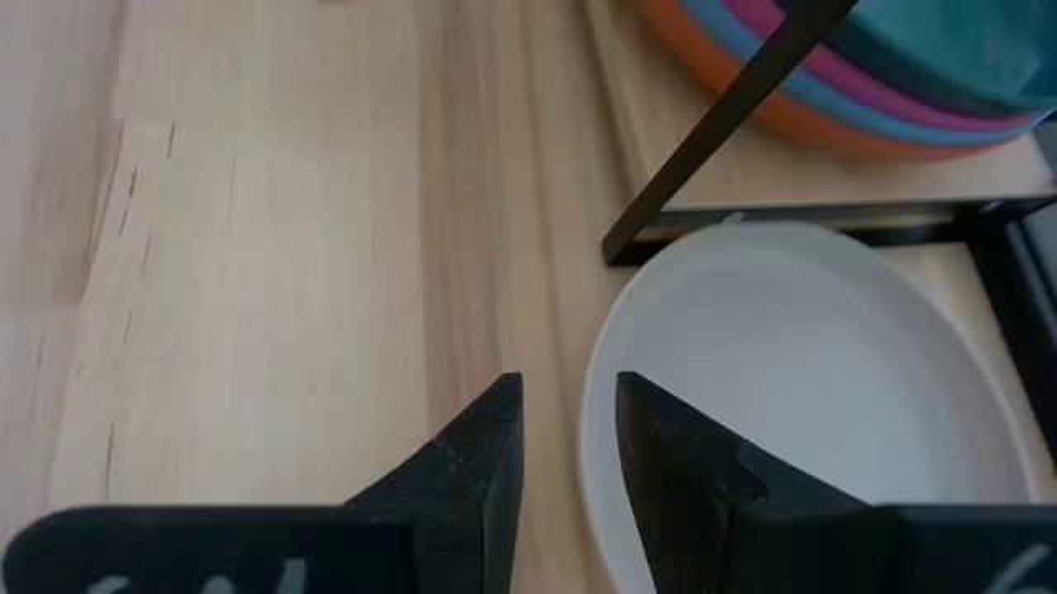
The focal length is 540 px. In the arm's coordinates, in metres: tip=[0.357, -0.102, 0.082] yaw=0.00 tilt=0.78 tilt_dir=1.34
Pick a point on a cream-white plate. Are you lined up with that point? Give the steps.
Cream-white plate: pixel (793, 396)
Going straight down, the gripper lands at: (501, 446)
Gap right in the image ≈ 0.122 m
Gap up in the image ≈ 0.024 m
Image right, in the arm's axes = (cos(yaw), sin(yaw)) = (cos(0.00), sin(0.00)) = (1.000, 0.000)
Image up, in the arm's axes = (-sin(yaw), cos(yaw)) = (0.000, 1.000)
Move = gap right · image right + gap up · image up = 0.122 · (1.000, 0.000) + 0.024 · (0.000, 1.000) = (0.122, 0.024) m
Target = tip + move = (0.357, -0.102) + (0.122, 0.024) = (0.479, -0.078) m
Distance to move = √(0.122² + 0.024²) = 0.124 m
Lined up (within 0.02 m)? 0.124 ≥ 0.02, so no
